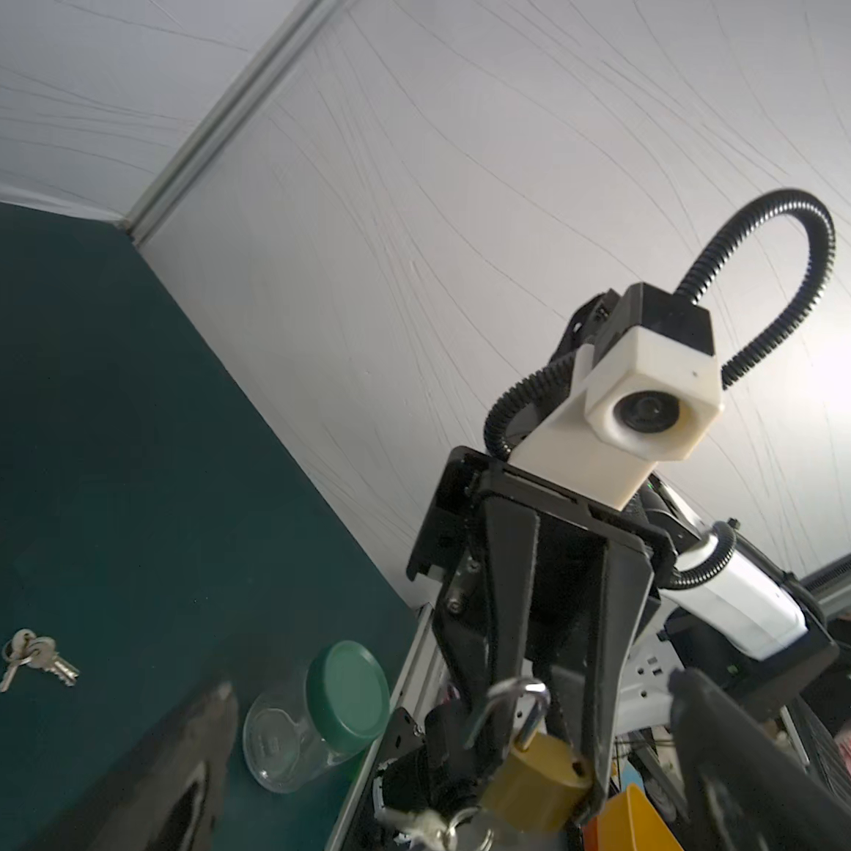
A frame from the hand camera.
Compared with the green lid, the lock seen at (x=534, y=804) sits to the right in the photo.
toward the green lid, the camera-relative depth direction for the lock: farther
